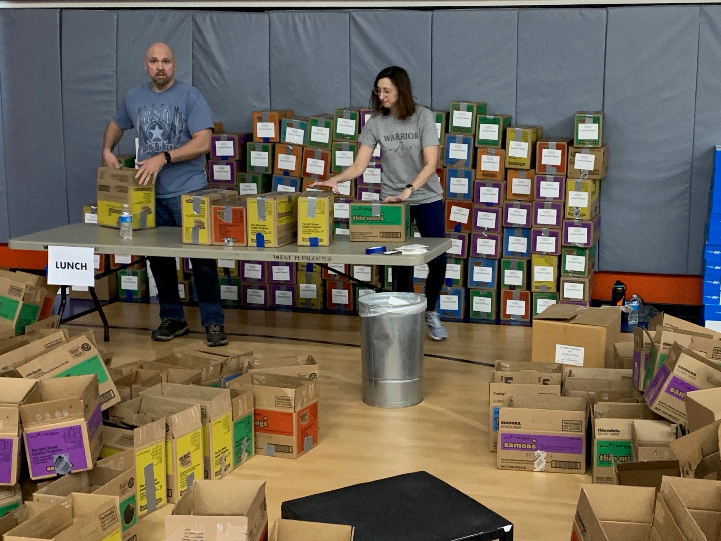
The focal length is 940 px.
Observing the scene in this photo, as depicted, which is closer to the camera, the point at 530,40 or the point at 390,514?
the point at 390,514

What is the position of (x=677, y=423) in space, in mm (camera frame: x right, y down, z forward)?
(1203, 582, 3472)

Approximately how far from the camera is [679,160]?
661cm

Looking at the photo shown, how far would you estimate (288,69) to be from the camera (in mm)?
7341

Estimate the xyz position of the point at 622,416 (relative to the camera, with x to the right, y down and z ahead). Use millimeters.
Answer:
(1072, 597, 3766)

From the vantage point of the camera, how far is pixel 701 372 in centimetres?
342

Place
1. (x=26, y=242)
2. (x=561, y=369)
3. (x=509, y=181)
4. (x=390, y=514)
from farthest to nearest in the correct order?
1. (x=509, y=181)
2. (x=26, y=242)
3. (x=561, y=369)
4. (x=390, y=514)

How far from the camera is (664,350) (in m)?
3.65

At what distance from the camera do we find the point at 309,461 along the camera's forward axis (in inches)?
164

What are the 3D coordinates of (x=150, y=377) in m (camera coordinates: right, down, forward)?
(-0.94, 0.48, 4.37)

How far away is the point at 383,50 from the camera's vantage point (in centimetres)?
708

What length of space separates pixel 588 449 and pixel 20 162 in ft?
19.1

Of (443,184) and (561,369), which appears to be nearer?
(561,369)

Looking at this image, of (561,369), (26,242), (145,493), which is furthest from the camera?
(26,242)

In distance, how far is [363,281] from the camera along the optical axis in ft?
22.3

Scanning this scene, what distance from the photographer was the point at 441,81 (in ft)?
23.0

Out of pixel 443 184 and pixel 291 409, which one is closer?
pixel 291 409

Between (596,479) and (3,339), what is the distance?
8.87 feet

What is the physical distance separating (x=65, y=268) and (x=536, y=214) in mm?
3118

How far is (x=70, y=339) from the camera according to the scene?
13.8 feet

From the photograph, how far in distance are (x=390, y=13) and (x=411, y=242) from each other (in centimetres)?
246

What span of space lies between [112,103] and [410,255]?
12.5 ft

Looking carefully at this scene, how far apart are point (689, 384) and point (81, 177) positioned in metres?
5.78
